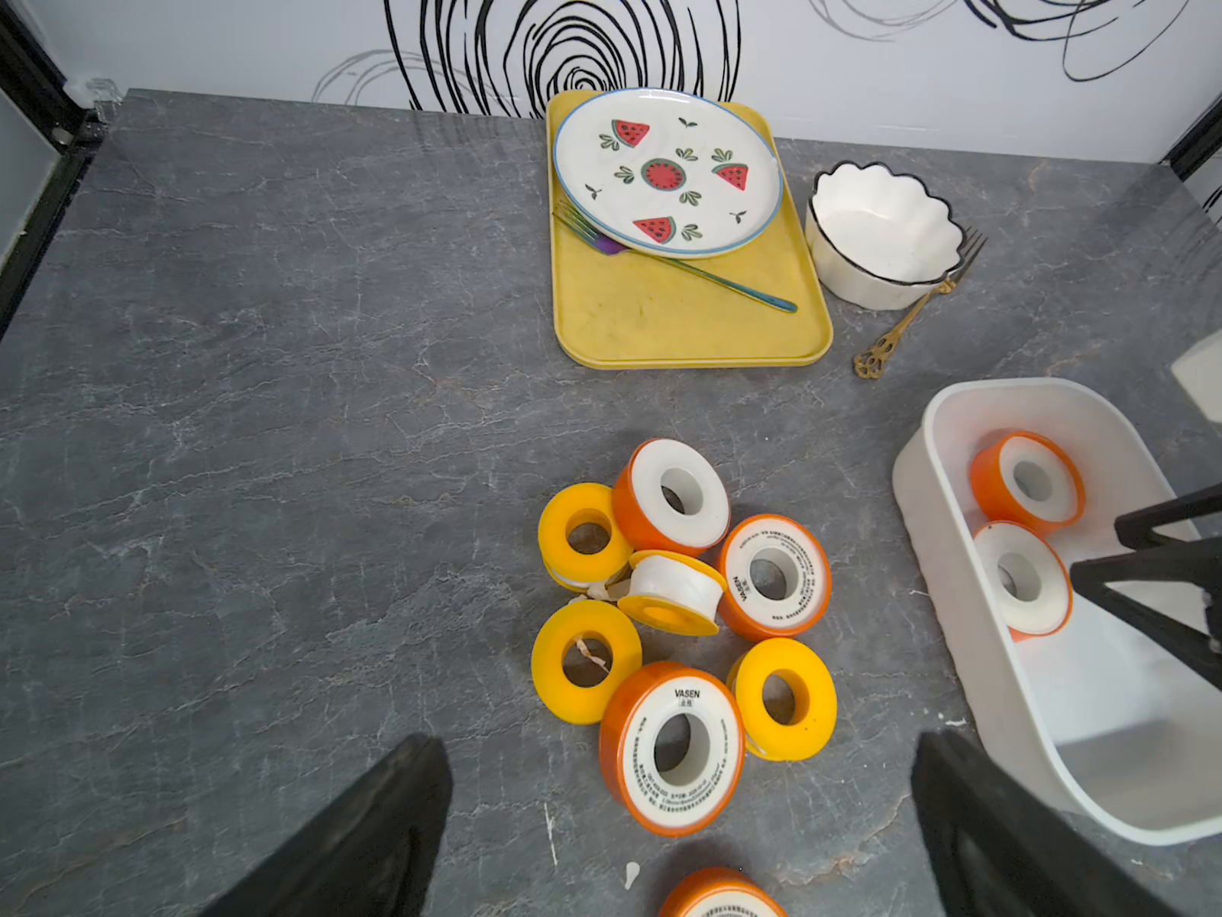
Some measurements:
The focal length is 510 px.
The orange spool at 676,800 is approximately 7.5 cm in width.
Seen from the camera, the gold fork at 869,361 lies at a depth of 42.2 cm.
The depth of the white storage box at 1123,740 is 31.9 cm.
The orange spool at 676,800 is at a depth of 24.7 cm.
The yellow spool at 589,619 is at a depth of 28.2 cm.
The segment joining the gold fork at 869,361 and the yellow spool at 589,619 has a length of 29.6 cm.
